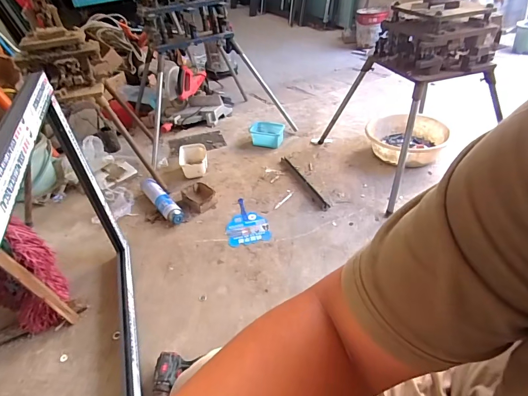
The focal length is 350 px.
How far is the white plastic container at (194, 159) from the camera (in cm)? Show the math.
Edge pixels: (193, 143), (193, 178)
Actual size ≈ 17.0 cm
Size in pixels = 178 - 143 = 35 px
Distance from the camera = focal length × actual size / size in pixels = 350 × 17.0 / 35 = 170.0 cm
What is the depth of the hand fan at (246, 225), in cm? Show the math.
Edge pixels: (240, 198), (240, 245)
Actual size ≈ 18.9 cm
Size in pixels = 245 - 198 = 47 px
Distance from the camera = focal length × actual size / size in pixels = 350 × 18.9 / 47 = 140.7 cm
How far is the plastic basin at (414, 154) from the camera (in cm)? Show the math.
Edge pixels: (365, 134), (450, 136)
Actual size ≈ 40.1 cm
Size in pixels = √((450 - 365)² + (136 - 134)²) = 85 px
Distance from the camera = focal length × actual size / size in pixels = 350 × 40.1 / 85 = 165.1 cm
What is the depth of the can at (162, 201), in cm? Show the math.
Edge pixels: (143, 179), (181, 222)
Actual size ≈ 24.2 cm
Size in pixels = √((181 - 143)² + (222 - 179)²) = 57 px
Distance from the camera = focal length × actual size / size in pixels = 350 × 24.2 / 57 = 148.6 cm
